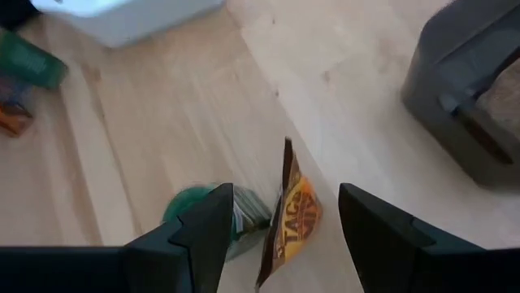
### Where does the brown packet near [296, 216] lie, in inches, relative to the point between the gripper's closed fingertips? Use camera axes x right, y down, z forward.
0.5, 1.0, 2.4

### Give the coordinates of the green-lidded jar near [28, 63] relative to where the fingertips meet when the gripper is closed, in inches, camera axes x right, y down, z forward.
-11.1, -4.5, 7.7

